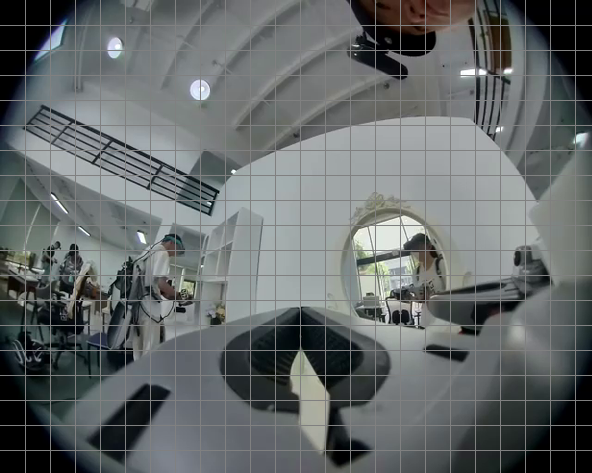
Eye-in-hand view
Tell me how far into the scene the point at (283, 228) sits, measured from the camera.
107.6 centimeters
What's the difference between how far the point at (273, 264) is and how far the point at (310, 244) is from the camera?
15.5 centimeters
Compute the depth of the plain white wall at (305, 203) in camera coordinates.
100.4 centimeters
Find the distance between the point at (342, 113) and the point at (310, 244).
438.9 centimeters
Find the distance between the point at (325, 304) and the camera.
67.6 centimeters
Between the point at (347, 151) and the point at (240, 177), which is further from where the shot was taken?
The point at (240, 177)
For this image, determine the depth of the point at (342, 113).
309.2 centimeters
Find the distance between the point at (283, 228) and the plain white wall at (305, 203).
25.3 centimeters
